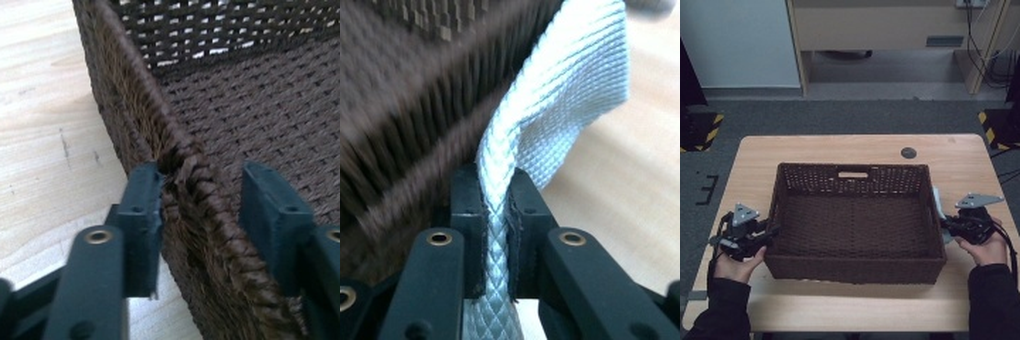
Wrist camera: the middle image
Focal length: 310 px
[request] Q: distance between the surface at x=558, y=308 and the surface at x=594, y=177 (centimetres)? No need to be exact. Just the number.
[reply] 15
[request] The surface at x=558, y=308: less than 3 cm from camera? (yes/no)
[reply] No.
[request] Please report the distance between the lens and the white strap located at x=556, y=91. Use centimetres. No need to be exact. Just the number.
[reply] 10
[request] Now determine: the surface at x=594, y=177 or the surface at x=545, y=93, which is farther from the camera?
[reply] surface at x=594, y=177
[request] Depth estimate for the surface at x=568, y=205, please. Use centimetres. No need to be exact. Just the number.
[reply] 20
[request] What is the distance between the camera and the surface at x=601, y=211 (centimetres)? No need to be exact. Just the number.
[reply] 20
